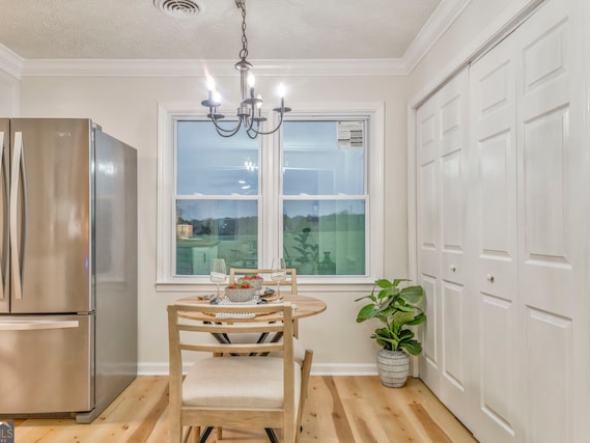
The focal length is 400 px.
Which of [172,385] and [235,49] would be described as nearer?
[172,385]

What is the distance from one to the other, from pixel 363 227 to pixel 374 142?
2.42ft

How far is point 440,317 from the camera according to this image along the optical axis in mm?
2799

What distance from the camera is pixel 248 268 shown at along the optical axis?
3450mm

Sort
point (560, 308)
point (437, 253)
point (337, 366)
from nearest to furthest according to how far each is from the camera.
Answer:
point (560, 308), point (437, 253), point (337, 366)

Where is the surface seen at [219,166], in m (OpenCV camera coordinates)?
(-0.67, -0.48, 3.46)

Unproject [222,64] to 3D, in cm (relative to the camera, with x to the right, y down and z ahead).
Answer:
(-61, -132, 332)

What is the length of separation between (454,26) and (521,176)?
1.20m

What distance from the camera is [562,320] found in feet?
5.21

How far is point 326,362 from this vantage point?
11.0 ft

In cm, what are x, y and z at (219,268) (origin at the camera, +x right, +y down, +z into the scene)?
(-45, 28, 234)

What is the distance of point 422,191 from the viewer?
10.3 ft

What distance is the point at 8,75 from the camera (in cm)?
315

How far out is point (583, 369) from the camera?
4.79 feet

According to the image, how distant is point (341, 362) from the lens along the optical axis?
335 cm

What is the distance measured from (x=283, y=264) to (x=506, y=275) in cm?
133

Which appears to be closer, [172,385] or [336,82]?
[172,385]

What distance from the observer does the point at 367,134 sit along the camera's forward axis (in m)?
3.51

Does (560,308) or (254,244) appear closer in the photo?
(560,308)

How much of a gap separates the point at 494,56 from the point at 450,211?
0.95 m

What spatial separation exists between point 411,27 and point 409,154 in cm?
96

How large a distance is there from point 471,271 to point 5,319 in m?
2.84

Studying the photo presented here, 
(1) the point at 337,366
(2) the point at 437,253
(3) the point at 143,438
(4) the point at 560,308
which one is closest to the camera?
(4) the point at 560,308
